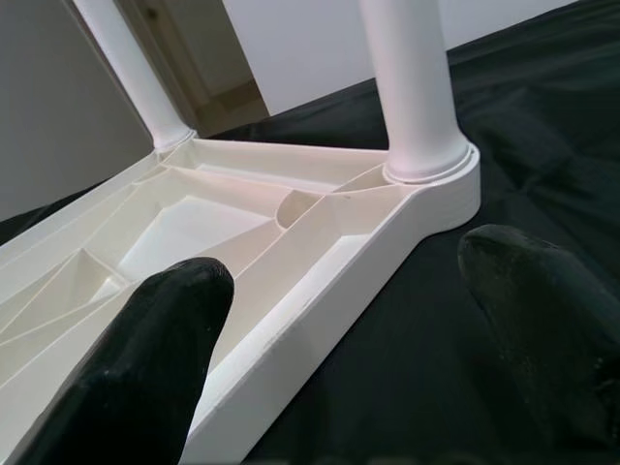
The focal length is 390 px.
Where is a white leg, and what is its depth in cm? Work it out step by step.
Position in the image: (429, 145)
Endpoints: (380, 93), (450, 82)
Size in pixels = sqrt((450 - 380)^2 + (93 - 82)^2) = 71 px
Actual size ≈ 3.6 cm
Distance from the camera = focal length * actual size / size in pixels = 390 * 3.6 / 71 = 19.8 cm
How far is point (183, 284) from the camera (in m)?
0.08
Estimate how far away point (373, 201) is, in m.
0.23
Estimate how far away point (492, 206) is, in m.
0.24
